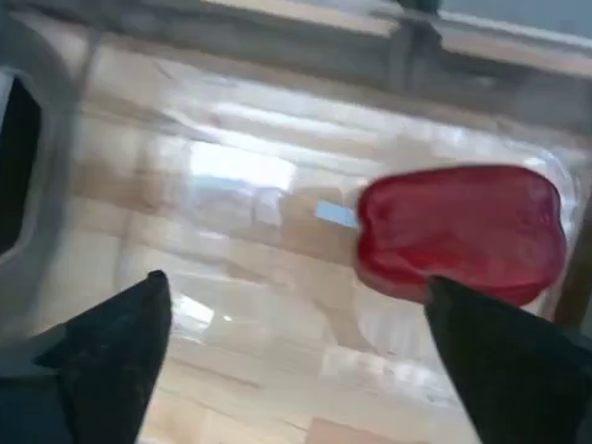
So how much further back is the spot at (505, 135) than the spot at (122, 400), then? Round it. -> 0.15 m
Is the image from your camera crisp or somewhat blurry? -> Somewhat blurry
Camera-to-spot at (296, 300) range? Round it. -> 0.23 m
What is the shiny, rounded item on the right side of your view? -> A red bell pepper, probably a toy
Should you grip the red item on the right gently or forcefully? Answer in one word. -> Gently
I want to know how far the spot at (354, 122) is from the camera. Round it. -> 0.23 m
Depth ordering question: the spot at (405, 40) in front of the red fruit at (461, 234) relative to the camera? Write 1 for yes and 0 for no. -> 0
